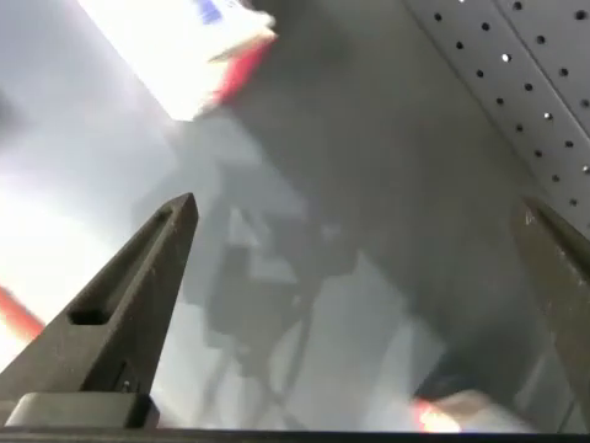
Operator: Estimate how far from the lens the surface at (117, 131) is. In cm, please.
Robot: 21.9 centimetres
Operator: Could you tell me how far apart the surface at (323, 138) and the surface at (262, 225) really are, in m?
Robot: 0.073 metres
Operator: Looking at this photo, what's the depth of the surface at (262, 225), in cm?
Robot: 24.0 centimetres
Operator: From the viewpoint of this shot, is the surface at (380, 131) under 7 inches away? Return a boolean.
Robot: false
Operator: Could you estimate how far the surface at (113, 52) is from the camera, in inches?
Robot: 8.8 inches
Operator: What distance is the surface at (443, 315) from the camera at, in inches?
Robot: 10.9 inches
